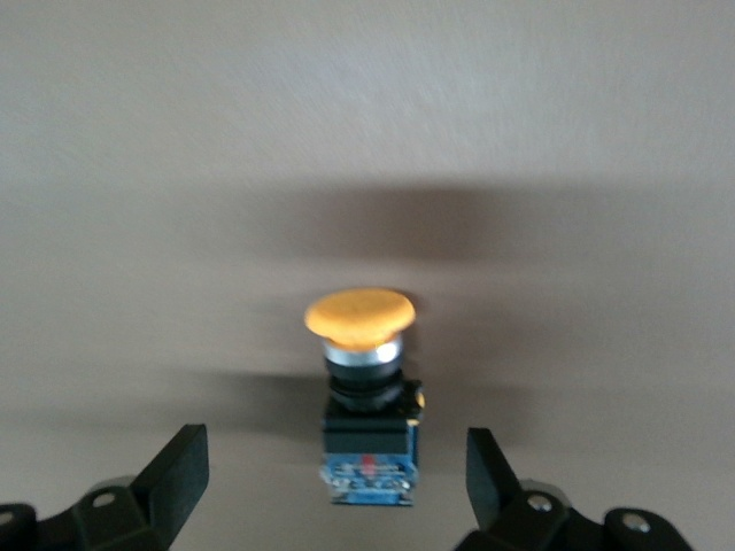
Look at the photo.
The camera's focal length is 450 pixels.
Input: Point to the button. Format: JSON
Output: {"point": [364, 397]}
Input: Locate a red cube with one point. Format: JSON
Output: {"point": null}
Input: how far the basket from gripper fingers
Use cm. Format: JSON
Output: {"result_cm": null}
